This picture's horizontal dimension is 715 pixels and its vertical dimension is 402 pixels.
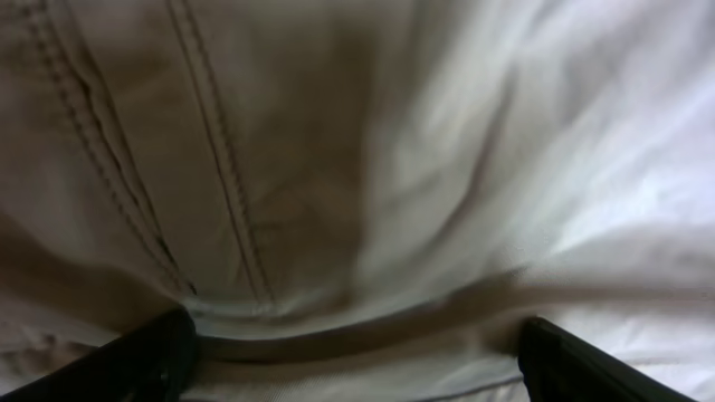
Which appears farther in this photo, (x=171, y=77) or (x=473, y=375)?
(x=473, y=375)

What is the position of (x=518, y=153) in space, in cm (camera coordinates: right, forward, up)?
(3.7, 8.4, 1.1)

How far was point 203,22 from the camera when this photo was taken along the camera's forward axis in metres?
0.068

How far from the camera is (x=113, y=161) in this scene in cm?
7.7

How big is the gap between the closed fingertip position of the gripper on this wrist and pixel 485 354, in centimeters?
3.8

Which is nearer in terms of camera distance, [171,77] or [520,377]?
[171,77]

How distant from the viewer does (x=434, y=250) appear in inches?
3.55

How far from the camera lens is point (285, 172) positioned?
0.083 metres

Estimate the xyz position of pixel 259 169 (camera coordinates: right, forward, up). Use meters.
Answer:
(-0.022, 0.081, 0.007)

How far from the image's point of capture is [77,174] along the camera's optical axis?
0.250 feet

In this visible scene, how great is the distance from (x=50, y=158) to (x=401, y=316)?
0.089 meters

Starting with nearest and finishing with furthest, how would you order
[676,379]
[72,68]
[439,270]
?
[72,68]
[439,270]
[676,379]

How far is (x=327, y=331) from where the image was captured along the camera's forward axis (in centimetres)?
9.7

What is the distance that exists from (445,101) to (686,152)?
6.4 centimetres

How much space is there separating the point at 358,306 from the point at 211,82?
6.2 centimetres

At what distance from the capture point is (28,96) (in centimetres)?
7.0

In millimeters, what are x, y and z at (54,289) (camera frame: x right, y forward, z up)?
(-72, 85, -21)

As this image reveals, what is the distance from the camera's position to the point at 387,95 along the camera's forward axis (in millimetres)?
76

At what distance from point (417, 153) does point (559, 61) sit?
0.038 m

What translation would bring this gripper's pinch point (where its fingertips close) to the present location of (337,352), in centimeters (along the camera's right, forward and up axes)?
(-0.5, 0.4, -0.7)

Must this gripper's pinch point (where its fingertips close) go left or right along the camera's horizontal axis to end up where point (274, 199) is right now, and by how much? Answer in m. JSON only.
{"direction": "left", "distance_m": 0.019}

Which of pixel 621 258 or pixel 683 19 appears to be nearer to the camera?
pixel 683 19

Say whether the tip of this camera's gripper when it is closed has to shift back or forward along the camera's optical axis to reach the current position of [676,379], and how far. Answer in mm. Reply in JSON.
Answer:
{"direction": "forward", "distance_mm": 21}

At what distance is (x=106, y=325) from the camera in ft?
0.289

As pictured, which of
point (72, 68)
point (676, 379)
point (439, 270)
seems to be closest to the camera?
point (72, 68)

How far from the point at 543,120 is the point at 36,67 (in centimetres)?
10.5

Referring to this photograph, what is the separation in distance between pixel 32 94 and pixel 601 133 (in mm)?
122
